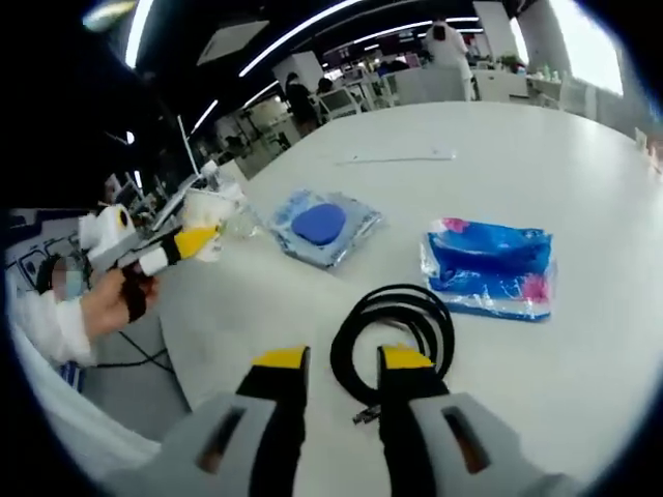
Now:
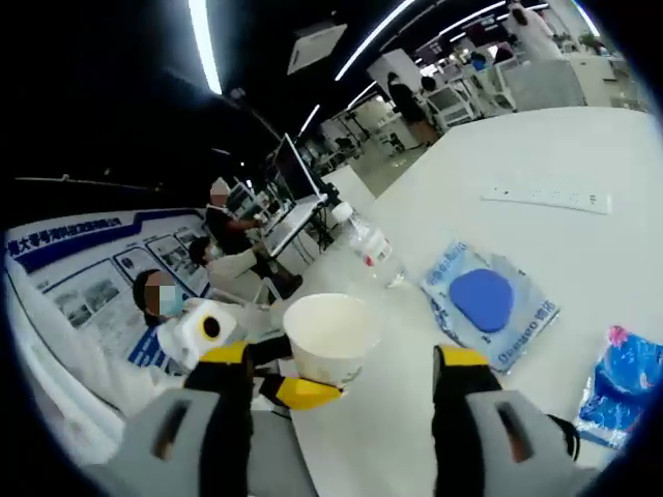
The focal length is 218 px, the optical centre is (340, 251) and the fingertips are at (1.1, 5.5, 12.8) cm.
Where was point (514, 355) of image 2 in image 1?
[343, 251]
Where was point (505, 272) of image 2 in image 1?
[339, 203]
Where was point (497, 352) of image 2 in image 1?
[330, 253]
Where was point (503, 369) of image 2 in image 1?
[333, 262]
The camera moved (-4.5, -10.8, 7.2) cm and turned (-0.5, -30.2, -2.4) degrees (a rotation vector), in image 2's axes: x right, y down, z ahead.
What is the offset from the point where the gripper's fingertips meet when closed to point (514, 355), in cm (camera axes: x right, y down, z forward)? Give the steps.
Match in image 1: (343, 251)
Lens distortion: too large to triangulate
Estimated depth: about 15.0 cm
Right of the camera: about 17.8 cm
Down from the camera: about 10.7 cm
From the fingertips = (right, down, depth) - fingertips = (17.8, 10.7, 15.0) - (1.1, 5.5, 12.8) = (16.7, 5.2, 2.2) cm
Would the fingertips close on that exact spot? no
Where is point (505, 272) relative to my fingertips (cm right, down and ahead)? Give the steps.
Match in image 1: (339, 203)
Lens distortion: too large to triangulate
Estimated depth: about 23.1 cm
Right of the camera: about 22.1 cm
Down from the camera: about 2.8 cm
From the fingertips = (right, down, depth) - fingertips = (22.1, 2.8, 23.1) - (1.1, 5.5, 12.8) = (21.0, -2.7, 10.3) cm
Would the fingertips close on that exact spot? no
